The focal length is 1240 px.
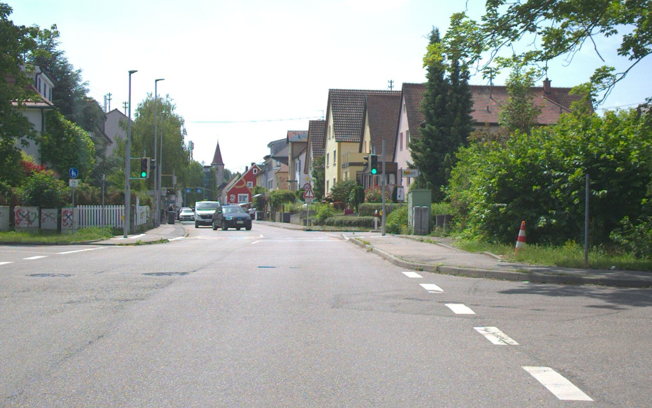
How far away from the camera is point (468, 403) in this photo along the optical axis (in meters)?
9.04

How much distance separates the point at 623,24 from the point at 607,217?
16.4 feet

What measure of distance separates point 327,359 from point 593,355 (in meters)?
2.59

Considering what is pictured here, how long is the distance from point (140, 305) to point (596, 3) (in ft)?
38.9

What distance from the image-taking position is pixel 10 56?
144 ft

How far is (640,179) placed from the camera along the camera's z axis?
28.1 metres

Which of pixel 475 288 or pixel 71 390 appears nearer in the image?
pixel 71 390

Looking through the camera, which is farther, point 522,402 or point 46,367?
point 46,367

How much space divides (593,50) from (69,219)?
3983 centimetres

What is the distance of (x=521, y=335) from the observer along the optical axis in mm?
13373

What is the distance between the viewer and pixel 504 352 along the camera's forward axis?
11830 mm

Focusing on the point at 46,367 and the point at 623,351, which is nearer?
the point at 46,367

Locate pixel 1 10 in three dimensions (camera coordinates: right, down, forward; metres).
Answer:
(-11.72, -6.94, 44.86)

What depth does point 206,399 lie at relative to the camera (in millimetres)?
8929

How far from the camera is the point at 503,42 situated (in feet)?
80.8

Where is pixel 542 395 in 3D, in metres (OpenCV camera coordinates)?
(1.64, 1.44, 9.42)

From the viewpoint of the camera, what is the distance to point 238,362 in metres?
10.9

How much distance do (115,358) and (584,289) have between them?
405 inches

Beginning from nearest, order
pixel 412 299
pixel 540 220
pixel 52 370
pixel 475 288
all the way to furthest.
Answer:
pixel 52 370, pixel 412 299, pixel 475 288, pixel 540 220

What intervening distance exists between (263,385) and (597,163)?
66.7 ft

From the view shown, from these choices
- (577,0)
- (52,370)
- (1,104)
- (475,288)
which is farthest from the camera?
(1,104)

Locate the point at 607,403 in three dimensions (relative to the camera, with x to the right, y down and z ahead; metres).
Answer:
(2.08, 1.46, 9.17)

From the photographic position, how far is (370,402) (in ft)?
29.4
